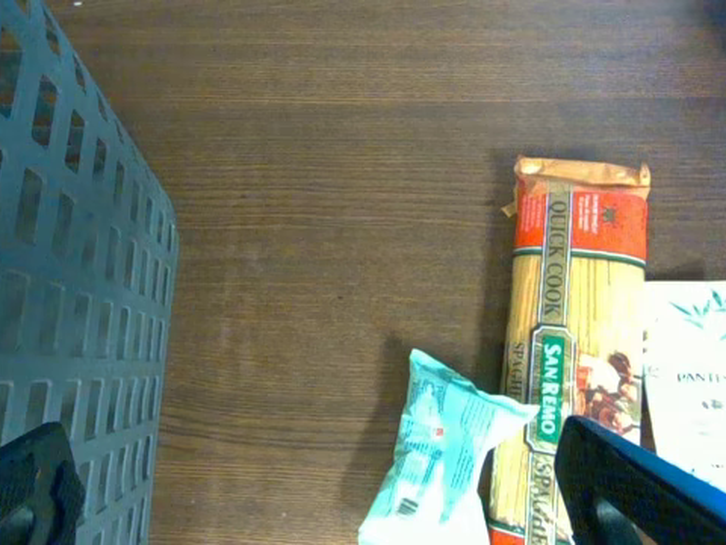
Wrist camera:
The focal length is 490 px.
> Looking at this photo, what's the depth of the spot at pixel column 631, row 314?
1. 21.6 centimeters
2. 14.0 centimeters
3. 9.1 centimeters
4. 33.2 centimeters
4. 33.2 centimeters
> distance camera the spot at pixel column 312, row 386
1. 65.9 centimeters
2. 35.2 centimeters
2. 35.2 centimeters
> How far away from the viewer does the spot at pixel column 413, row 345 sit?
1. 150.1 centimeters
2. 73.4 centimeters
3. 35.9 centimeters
3. 35.9 centimeters
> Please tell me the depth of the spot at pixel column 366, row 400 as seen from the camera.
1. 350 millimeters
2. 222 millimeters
1. 350 millimeters
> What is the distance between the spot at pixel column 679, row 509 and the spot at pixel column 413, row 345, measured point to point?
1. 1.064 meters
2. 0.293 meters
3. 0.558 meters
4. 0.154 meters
2. 0.293 meters
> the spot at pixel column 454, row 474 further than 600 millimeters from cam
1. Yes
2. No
2. No
